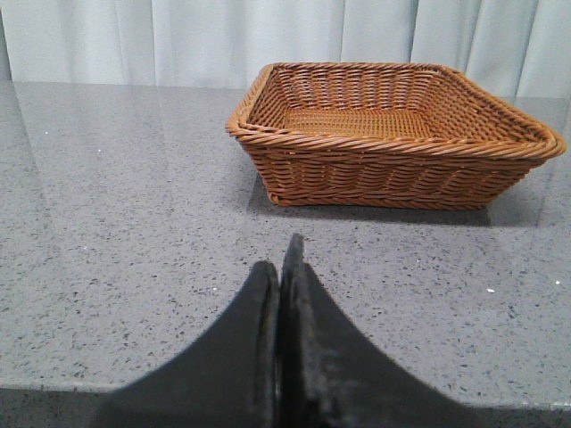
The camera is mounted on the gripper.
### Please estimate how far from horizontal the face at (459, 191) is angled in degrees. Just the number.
59

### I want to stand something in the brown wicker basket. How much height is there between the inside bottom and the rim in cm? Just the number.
6

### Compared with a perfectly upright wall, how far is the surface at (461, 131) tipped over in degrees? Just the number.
31

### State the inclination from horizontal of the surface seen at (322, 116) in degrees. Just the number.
1

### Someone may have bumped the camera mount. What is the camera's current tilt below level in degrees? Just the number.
28

